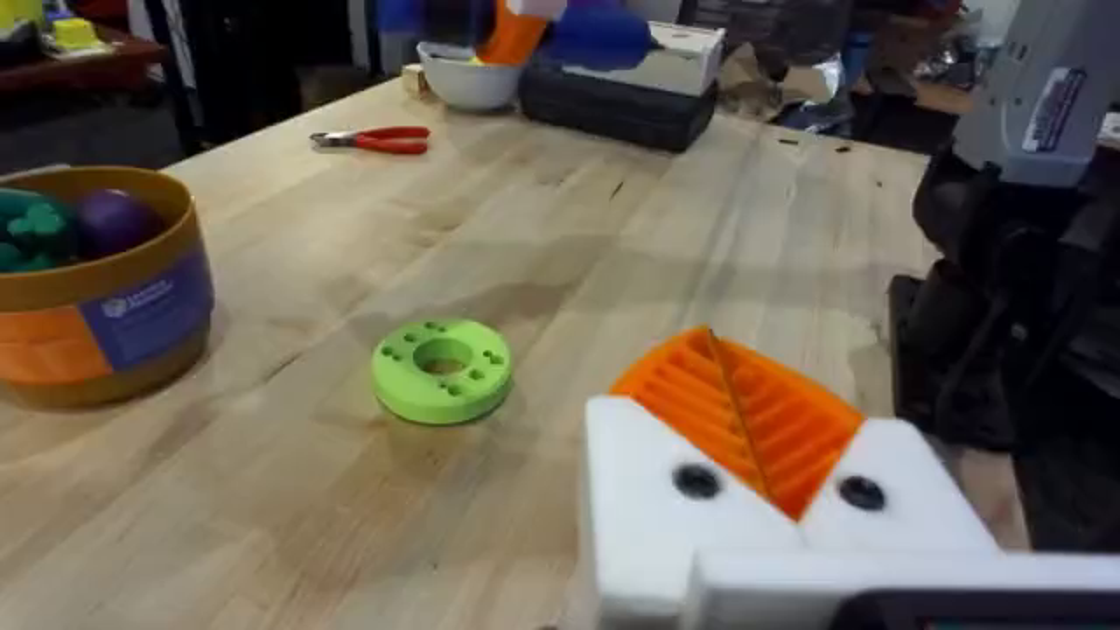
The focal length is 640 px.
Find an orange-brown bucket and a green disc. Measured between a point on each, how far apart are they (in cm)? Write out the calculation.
Orange-brown bucket: pixel (102, 317), depth ~ 34.2 cm
Green disc: pixel (441, 359), depth ~ 42.8 cm
Difference across the image ~ 17.0 cm
Depth difference = 42.8 - 34.2 = 8.6 cm
Straight-line distance = sqrt(difference across the image**2 + depth difference**2) = sqrt(17.0**2 + 8.6**2) = 19.1 cm
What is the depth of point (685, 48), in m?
0.768
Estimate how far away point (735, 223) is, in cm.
64.7
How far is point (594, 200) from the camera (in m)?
0.668
